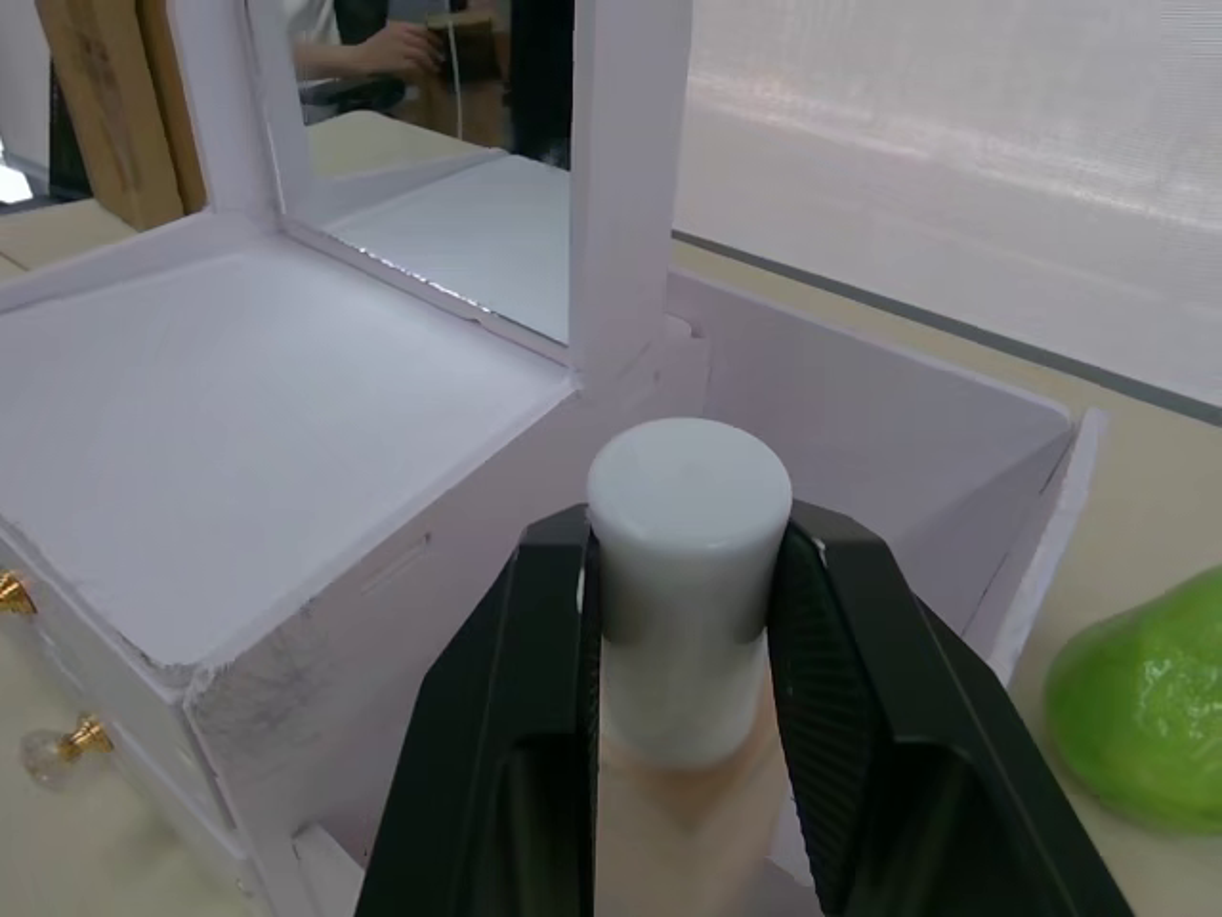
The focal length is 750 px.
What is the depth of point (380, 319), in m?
0.227
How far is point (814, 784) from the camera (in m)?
0.073
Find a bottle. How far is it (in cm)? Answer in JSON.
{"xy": [688, 574], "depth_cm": 8.2}
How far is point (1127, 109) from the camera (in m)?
0.514
